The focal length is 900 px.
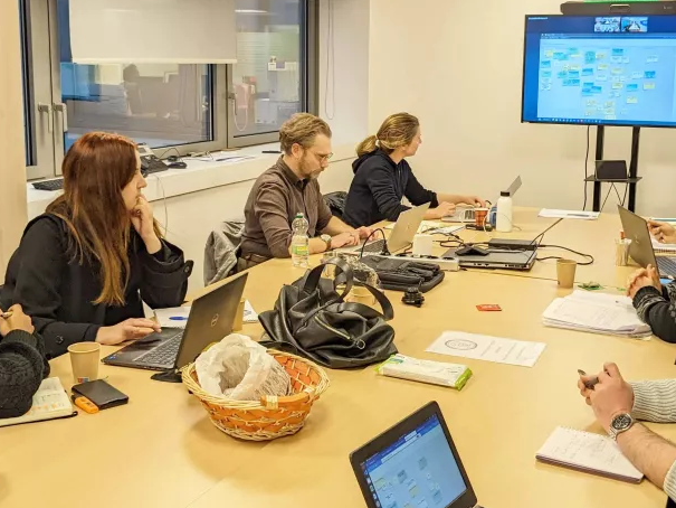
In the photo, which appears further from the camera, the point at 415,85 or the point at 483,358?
the point at 415,85

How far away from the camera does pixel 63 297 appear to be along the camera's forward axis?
9.45 ft

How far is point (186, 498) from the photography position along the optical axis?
1835 mm

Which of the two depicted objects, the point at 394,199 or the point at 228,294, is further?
the point at 394,199

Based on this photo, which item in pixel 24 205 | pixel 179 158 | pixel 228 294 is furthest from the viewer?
pixel 179 158

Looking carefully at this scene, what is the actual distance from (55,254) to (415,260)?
1505 millimetres

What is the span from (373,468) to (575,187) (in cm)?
580

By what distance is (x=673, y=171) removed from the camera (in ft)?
21.8

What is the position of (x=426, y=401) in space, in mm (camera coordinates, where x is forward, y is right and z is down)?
(2367, 231, 381)

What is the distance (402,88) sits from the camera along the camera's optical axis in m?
7.38

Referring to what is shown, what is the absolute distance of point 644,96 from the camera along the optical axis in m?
6.11

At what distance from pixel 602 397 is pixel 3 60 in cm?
262

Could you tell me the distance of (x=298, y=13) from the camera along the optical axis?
286 inches

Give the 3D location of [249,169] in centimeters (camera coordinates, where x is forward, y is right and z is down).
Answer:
(604, -58, -56)

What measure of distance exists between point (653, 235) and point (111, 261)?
2709mm

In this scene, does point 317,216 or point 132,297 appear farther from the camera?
point 317,216

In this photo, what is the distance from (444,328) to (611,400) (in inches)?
34.5

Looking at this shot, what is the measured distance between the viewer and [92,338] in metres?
2.72

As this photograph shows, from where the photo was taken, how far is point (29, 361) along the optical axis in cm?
223

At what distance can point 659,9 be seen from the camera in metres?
5.98

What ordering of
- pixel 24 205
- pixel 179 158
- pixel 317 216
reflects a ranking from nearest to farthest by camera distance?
1. pixel 24 205
2. pixel 317 216
3. pixel 179 158

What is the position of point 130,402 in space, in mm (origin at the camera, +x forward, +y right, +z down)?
(2317, -516, 367)

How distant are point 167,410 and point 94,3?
336cm
